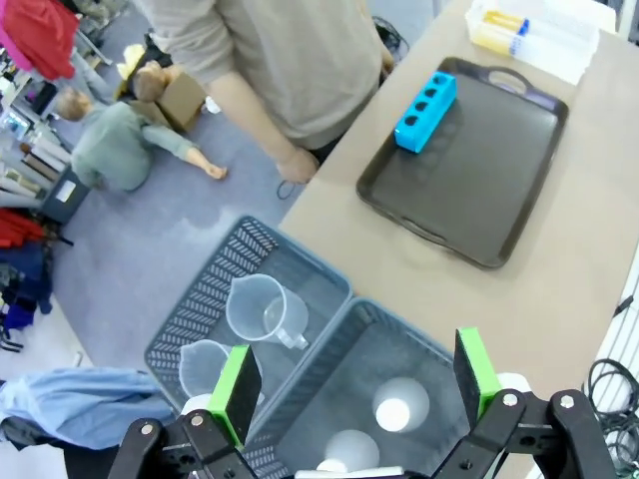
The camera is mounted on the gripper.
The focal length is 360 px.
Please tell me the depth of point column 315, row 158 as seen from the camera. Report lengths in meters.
0.850m.
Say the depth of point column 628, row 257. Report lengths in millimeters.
It's 467mm away.
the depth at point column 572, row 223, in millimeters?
Its depth is about 521mm.
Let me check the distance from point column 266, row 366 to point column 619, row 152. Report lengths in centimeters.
It's about 78.6cm.
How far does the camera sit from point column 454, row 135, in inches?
Its depth is about 25.0in.
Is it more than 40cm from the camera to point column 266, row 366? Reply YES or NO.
YES
